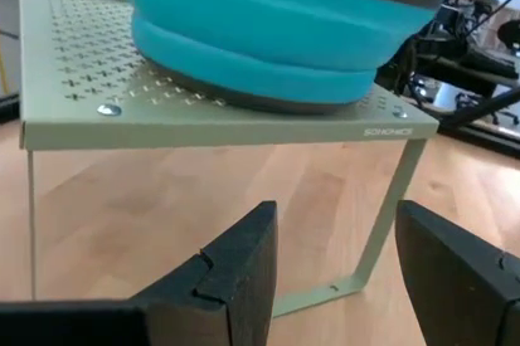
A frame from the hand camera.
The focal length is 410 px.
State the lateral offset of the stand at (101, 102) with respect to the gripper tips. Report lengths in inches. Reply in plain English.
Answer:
Relative to the jaws, the side-to-side position of the stand at (101, 102) is 3.7 inches left.
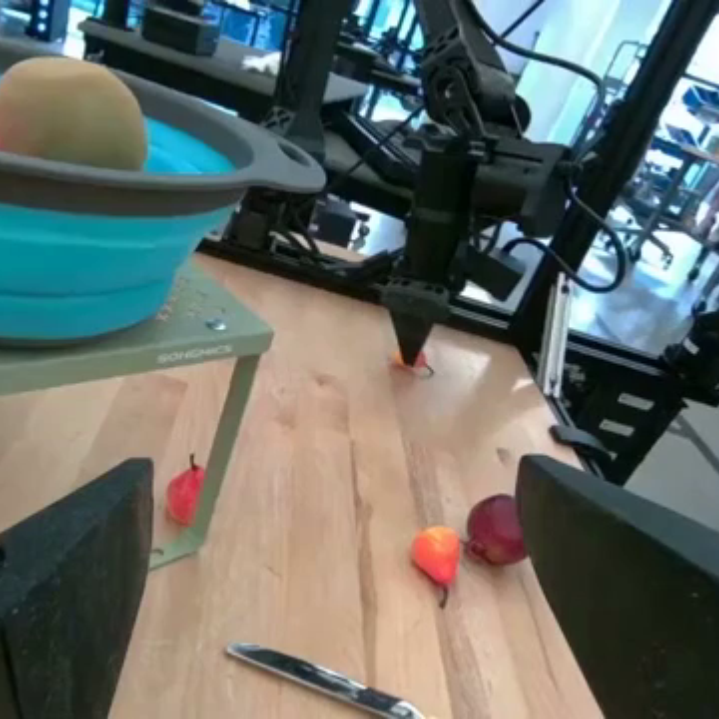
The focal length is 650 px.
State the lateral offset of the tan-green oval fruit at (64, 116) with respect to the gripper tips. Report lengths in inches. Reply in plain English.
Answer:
Relative to the jaws, the side-to-side position of the tan-green oval fruit at (64, 116) is 3.1 inches left.
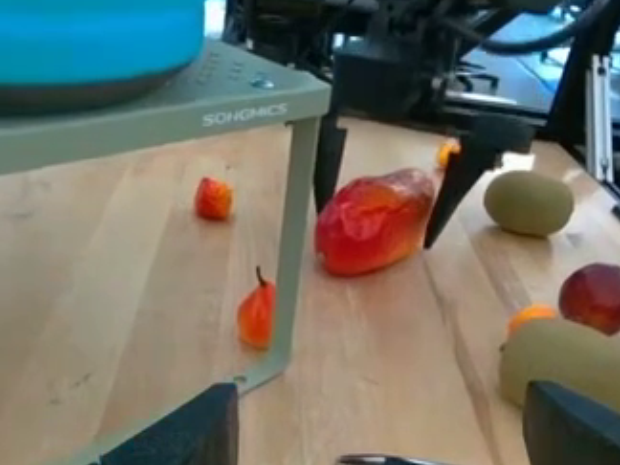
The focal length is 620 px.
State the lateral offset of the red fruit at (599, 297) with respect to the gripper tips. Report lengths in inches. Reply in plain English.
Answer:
Relative to the jaws, the side-to-side position of the red fruit at (599, 297) is 6.3 inches right.
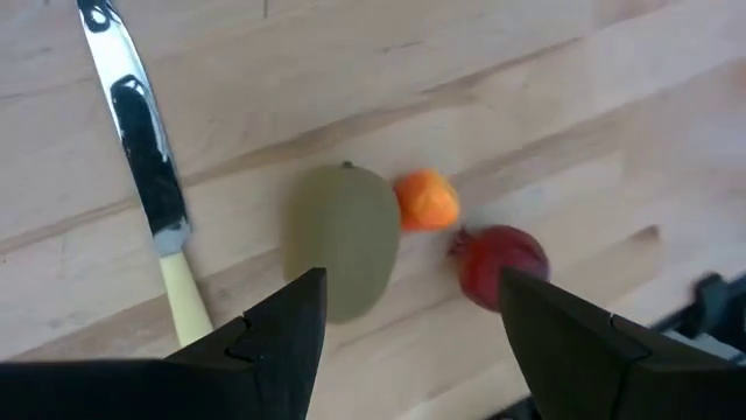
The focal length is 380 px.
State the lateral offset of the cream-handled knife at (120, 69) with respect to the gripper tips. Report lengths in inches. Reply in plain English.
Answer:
Relative to the jaws, the side-to-side position of the cream-handled knife at (120, 69) is 4.3 inches left.
